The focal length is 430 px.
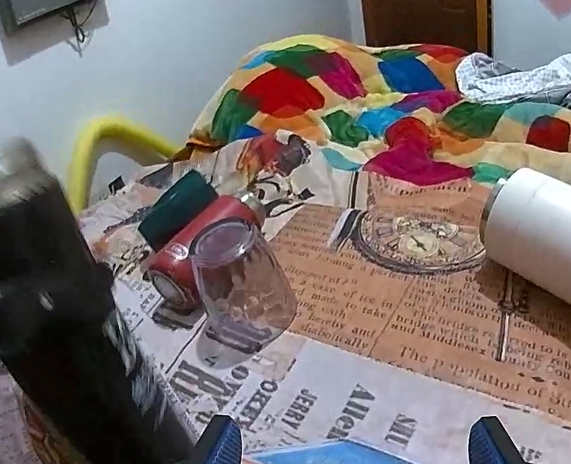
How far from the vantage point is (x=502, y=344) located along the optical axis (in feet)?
0.882

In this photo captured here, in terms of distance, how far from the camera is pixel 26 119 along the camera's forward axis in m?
1.168

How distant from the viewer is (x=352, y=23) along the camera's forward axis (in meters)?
2.733

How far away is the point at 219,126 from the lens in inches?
36.26

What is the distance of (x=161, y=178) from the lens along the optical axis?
2.942ft

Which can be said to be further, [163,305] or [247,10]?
[247,10]

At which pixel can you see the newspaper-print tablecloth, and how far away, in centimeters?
[434, 360], 27.6 centimeters

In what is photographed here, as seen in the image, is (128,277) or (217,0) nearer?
(128,277)

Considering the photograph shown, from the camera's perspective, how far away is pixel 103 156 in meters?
1.446

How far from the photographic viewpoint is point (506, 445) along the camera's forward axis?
3.19 inches

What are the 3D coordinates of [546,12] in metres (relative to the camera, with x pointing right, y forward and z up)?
(1.122, 1.549, 1.096)

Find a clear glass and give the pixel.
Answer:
(243, 283)

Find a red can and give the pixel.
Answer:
[181, 258]

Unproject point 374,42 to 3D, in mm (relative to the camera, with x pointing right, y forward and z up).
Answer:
(555, 2738, 1336)

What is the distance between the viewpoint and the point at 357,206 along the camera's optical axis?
0.616 meters

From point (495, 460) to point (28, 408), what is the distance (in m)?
0.430

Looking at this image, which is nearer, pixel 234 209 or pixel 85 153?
pixel 234 209

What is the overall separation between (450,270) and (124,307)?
319mm

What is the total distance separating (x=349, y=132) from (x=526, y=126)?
0.343 meters
